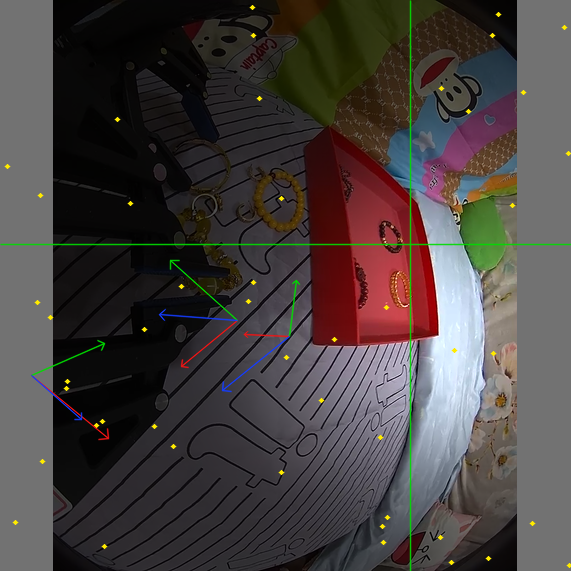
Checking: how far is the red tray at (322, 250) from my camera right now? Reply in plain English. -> Depth: 19.7 centimetres.
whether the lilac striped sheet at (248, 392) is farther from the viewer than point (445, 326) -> nope
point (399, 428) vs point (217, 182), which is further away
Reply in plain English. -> Point (399, 428), it's more distant.
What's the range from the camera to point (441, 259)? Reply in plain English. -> I'd estimate 37.7 centimetres.
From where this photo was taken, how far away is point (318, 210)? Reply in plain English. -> Somewhere near 20.9 centimetres.
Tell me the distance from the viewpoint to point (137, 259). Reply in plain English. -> It's 6.5 centimetres away.
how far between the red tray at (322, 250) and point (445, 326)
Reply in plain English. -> Best guess: 34.6 centimetres.
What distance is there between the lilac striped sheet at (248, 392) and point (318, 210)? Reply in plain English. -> The distance is about 17.7 centimetres.
